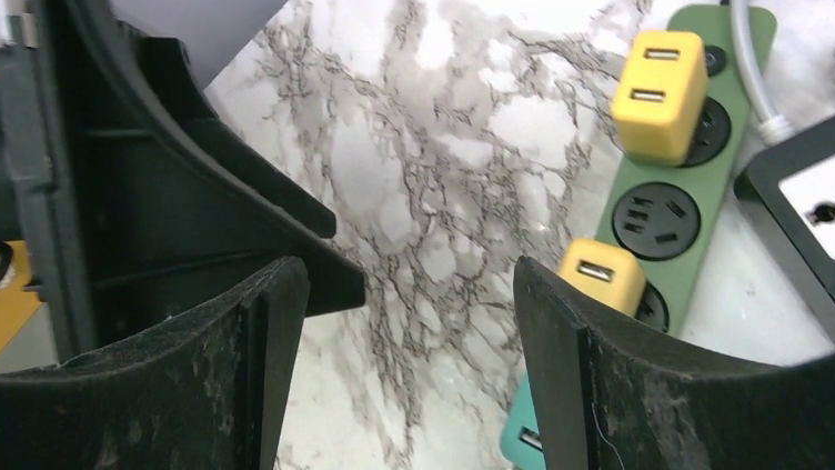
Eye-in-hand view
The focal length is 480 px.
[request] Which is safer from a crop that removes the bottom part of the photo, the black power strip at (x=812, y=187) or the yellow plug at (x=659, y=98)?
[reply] The yellow plug.
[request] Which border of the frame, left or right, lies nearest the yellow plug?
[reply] Right.
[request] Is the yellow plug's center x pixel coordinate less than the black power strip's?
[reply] Yes.
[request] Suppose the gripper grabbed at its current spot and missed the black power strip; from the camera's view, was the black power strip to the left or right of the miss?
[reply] Right.
